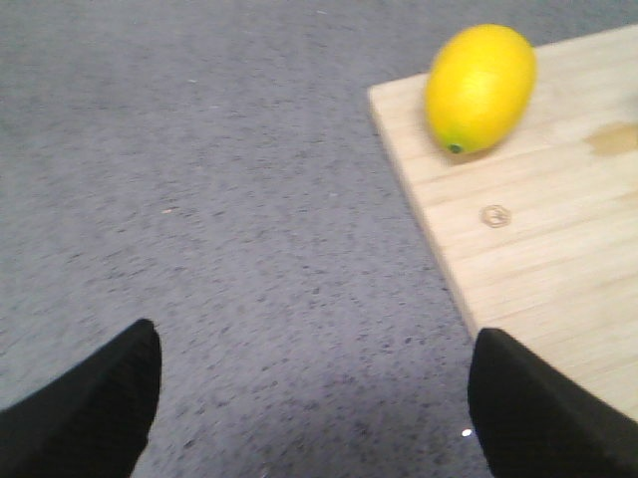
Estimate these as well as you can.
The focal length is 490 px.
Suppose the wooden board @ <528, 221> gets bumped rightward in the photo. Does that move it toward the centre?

no

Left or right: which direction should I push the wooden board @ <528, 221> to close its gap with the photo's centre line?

left

